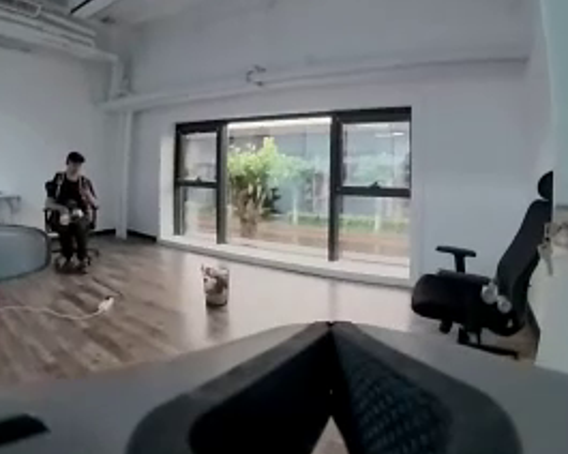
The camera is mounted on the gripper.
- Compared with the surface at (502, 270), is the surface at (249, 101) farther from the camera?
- Yes
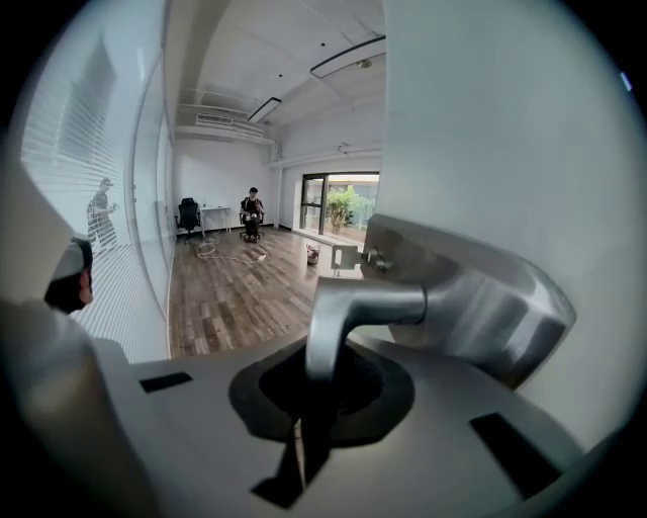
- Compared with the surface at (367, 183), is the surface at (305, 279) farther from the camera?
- No
